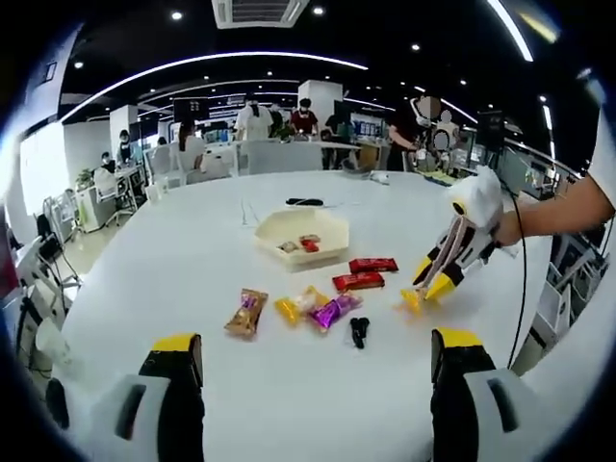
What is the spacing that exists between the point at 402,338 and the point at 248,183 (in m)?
0.87

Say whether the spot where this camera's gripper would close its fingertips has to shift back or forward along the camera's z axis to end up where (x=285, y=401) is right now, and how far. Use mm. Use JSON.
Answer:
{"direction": "forward", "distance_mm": 46}

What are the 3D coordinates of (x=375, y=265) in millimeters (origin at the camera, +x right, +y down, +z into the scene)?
(120, 50, 377)

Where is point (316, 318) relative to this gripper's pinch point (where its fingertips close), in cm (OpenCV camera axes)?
(0.6, 6.0, 14.4)

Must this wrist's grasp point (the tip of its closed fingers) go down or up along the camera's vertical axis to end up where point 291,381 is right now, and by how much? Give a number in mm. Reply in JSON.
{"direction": "down", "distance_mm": 115}

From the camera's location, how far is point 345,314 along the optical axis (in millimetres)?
288

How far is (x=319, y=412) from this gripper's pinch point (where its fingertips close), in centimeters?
14.2

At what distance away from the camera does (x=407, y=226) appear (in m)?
0.56

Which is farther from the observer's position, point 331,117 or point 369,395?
point 331,117

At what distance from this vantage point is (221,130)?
5208 mm

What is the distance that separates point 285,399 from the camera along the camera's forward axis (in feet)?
0.57

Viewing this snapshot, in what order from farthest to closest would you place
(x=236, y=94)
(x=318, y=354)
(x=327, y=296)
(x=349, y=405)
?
(x=236, y=94) → (x=327, y=296) → (x=318, y=354) → (x=349, y=405)

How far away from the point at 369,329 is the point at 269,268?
0.697 ft

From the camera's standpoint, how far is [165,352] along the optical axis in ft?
0.21

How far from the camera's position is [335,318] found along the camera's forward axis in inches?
10.67

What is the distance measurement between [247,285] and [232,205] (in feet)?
1.32

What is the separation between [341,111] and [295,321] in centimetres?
425.6

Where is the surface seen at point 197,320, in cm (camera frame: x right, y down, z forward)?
(-17.6, 12.3, 25.6)

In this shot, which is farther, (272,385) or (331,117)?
(331,117)

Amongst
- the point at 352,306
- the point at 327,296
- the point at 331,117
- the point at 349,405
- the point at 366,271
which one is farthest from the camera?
the point at 331,117

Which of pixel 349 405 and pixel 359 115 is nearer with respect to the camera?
pixel 349 405

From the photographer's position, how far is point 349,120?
12.138ft

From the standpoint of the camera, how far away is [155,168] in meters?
1.57

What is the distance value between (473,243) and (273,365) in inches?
12.16

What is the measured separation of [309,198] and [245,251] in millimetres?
367

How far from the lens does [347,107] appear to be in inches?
137.46

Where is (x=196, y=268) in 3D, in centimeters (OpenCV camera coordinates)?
(-23.5, 5.9, 36.0)
